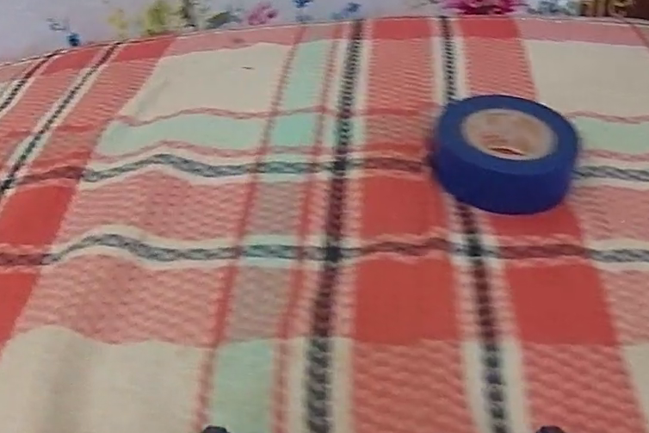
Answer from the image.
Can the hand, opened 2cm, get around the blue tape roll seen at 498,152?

no

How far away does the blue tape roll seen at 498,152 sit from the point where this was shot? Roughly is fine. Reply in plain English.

The camera sees the blue tape roll seen at 498,152 at a depth of 22cm.

